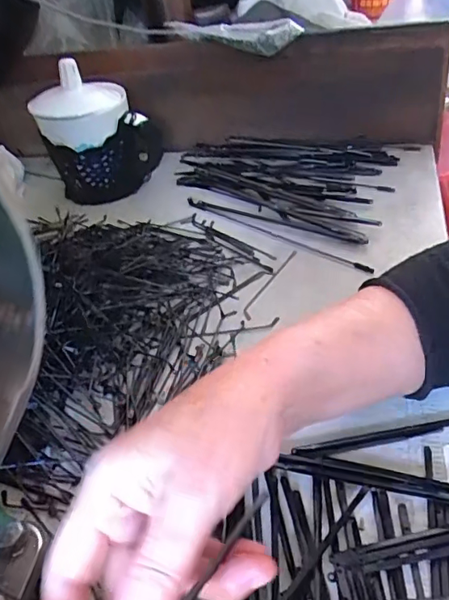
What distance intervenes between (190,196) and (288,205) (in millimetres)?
104

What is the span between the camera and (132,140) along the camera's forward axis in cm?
50.2

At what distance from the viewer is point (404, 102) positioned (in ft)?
1.76

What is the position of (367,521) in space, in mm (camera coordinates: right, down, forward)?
(73, 112, 266)

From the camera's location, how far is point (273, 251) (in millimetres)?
442

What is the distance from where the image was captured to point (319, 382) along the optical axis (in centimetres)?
24.7

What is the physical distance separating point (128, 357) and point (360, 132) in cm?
36.0

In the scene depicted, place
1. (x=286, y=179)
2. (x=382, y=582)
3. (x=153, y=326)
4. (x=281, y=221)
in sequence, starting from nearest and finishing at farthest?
(x=382, y=582) < (x=153, y=326) < (x=281, y=221) < (x=286, y=179)

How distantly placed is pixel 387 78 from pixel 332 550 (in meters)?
0.44

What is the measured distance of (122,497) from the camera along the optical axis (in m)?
0.21

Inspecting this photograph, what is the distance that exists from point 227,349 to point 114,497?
170 mm

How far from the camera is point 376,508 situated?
0.886ft

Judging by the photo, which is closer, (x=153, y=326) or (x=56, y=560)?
(x=56, y=560)

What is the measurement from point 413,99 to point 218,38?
21.3 cm

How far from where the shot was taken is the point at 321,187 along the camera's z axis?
49.0cm

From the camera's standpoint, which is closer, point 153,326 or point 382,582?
point 382,582

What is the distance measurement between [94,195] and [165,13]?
296 millimetres

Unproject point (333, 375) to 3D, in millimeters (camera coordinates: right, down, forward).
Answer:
(53, 36, 251)

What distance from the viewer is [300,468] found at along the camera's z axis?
28.7 cm

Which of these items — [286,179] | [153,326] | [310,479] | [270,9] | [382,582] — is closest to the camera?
[382,582]

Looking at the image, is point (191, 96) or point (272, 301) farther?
point (191, 96)

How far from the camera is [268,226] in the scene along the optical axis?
46.8 cm

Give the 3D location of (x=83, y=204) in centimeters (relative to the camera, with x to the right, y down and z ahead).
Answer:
(-14.5, -9.8, 53.6)
